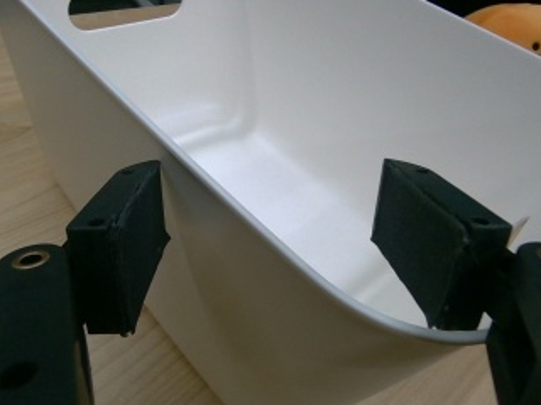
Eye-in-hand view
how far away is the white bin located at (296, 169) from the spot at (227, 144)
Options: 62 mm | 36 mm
62 mm

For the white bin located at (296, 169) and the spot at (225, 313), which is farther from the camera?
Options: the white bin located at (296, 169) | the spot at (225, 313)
the white bin located at (296, 169)

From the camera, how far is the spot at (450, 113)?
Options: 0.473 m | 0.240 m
0.240 m

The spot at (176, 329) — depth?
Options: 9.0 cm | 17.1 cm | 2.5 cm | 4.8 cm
17.1 cm

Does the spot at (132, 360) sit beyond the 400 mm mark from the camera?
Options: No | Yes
No

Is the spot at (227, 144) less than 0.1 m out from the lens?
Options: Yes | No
No

